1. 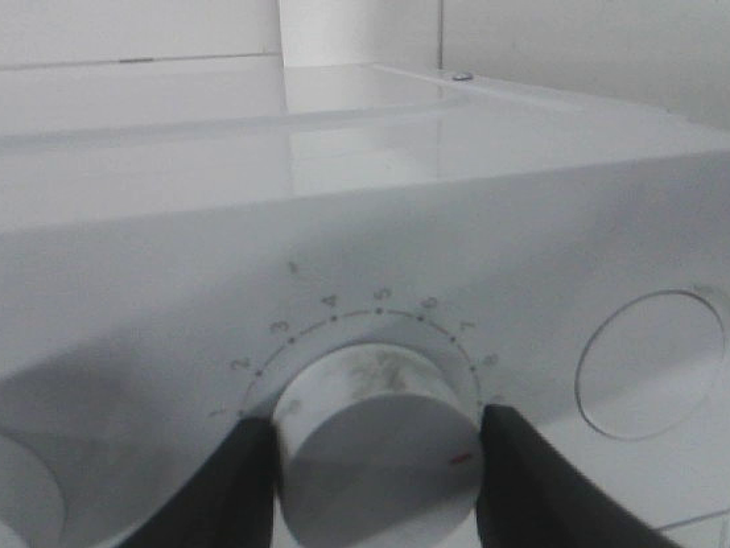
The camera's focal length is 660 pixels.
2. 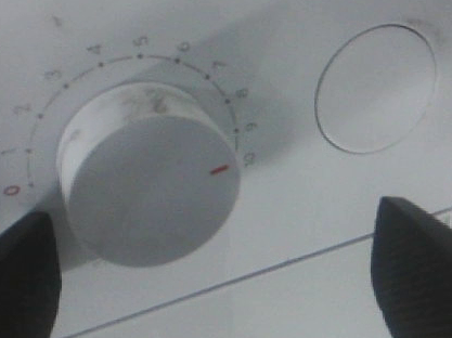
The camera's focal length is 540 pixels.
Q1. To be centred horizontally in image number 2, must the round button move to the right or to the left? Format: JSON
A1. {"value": "left"}

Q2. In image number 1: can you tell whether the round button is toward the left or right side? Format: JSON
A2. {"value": "right"}

